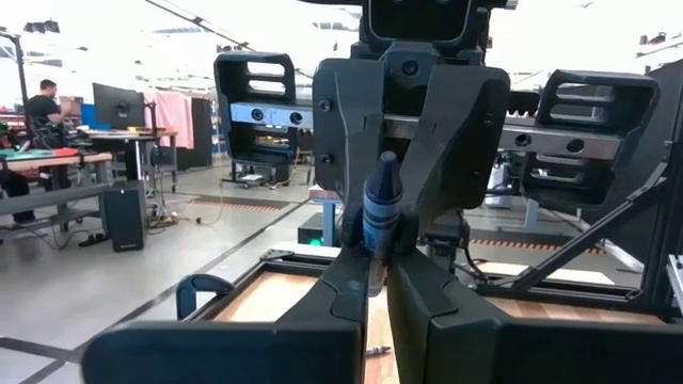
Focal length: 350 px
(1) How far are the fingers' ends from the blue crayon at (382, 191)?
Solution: Around 3.5 cm
